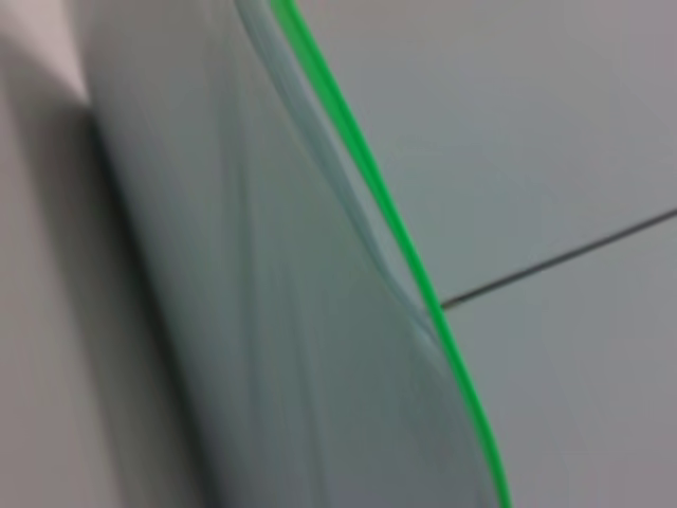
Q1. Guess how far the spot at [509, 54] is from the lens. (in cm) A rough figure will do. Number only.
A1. 43

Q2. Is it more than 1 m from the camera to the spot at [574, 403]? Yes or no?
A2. no

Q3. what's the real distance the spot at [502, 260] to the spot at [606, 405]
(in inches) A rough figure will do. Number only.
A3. 5

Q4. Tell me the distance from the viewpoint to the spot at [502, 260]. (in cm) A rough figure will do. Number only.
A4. 42

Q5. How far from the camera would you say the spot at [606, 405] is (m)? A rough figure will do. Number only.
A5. 0.42

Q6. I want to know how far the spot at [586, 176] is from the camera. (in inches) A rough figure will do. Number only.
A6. 17

